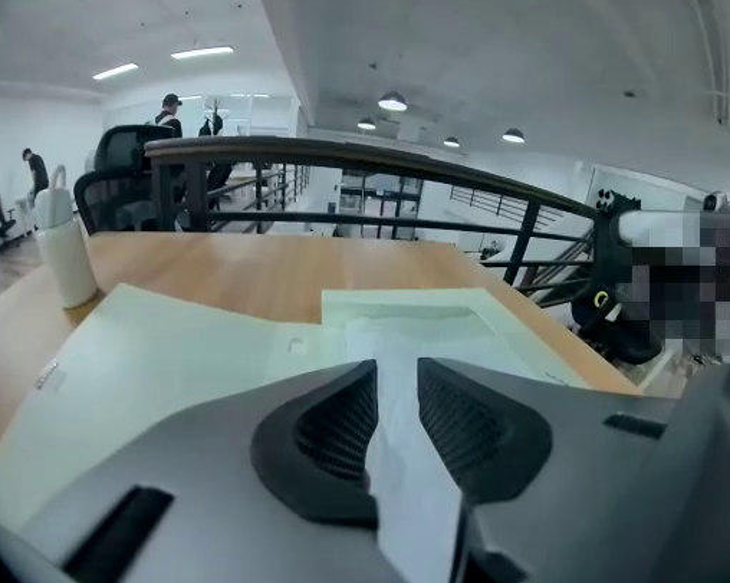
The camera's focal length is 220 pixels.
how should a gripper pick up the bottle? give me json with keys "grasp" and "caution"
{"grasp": "close the fingers around the sides of the body and lift straight up", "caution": "keep it upright and don't squeeze too hard, since it may have liquid inside"}
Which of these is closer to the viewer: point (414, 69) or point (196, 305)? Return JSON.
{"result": "point (196, 305)"}
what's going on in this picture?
a gripper is over a table with pale green folders or sheets, some white paper and a bottle on it, in an office-like room with a dark railing, chairs and people in the background.
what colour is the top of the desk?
it's a light wood brown.
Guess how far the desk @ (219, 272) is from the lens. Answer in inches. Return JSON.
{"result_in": 15}
